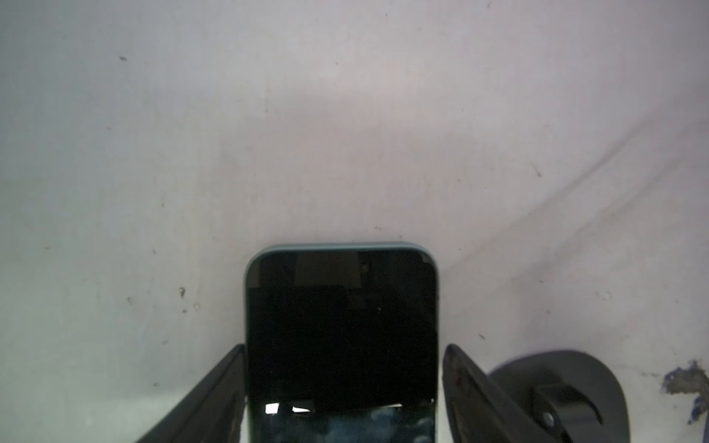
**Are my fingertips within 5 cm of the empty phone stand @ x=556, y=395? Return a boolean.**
False

